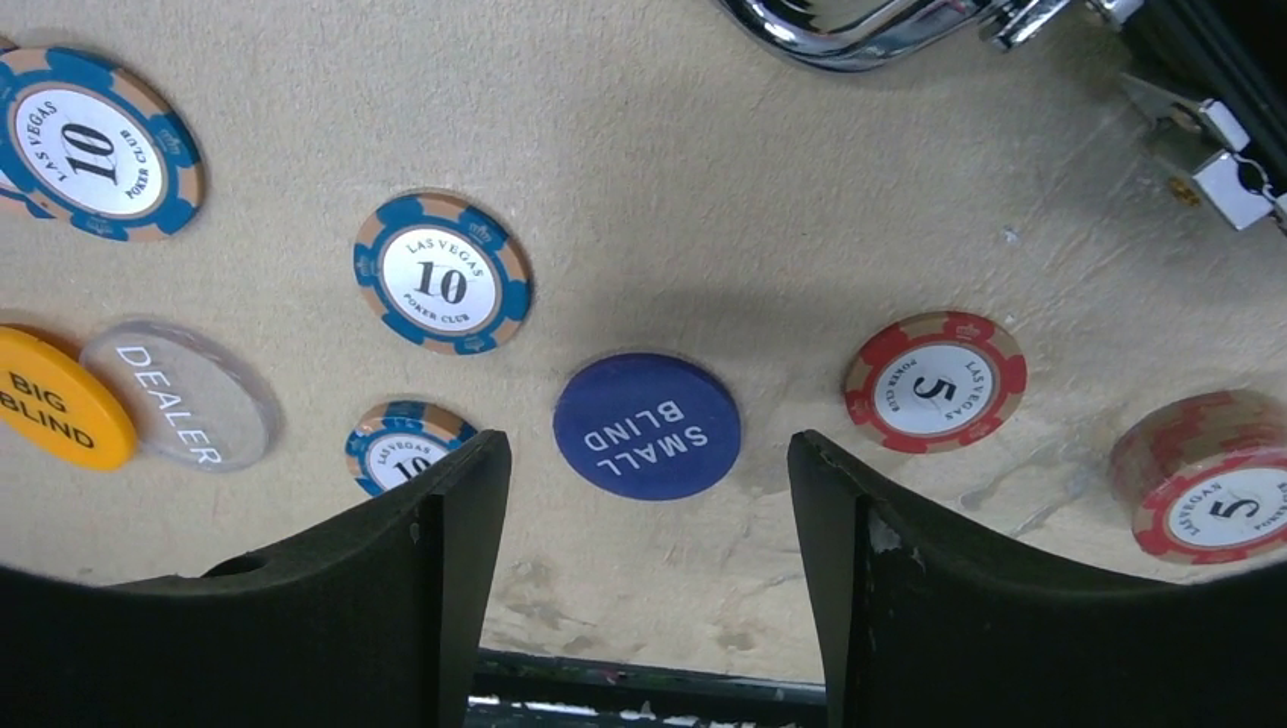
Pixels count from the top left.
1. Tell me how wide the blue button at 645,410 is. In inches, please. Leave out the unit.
1.8
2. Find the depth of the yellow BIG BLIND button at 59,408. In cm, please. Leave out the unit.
17.8
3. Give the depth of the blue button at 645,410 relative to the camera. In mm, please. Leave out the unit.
162
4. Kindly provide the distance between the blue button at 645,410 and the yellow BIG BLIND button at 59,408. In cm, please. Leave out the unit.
16.1
